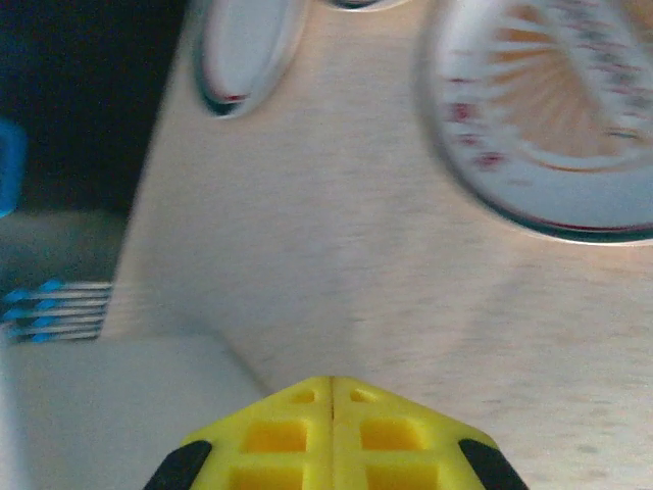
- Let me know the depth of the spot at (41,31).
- approximately 412 mm
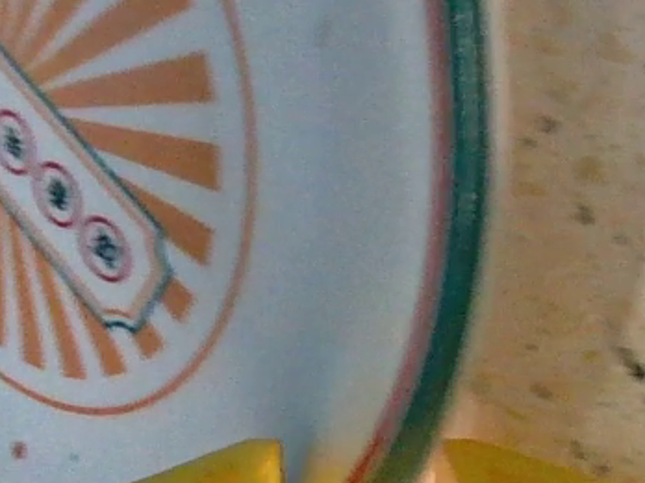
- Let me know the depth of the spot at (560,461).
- approximately 88 mm
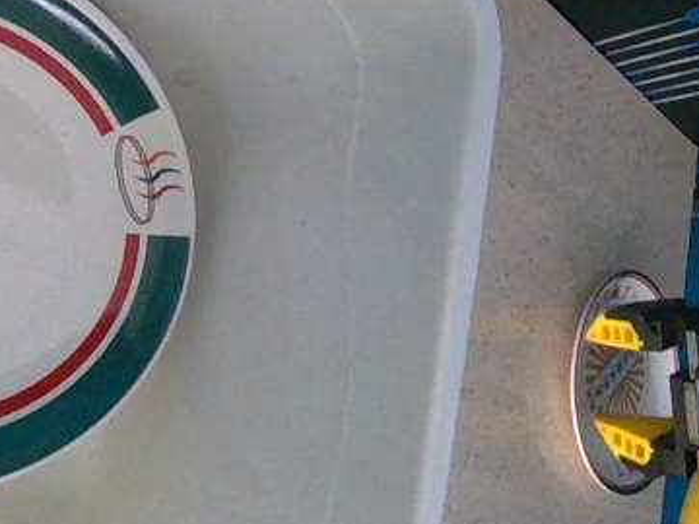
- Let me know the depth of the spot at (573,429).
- approximately 607 mm
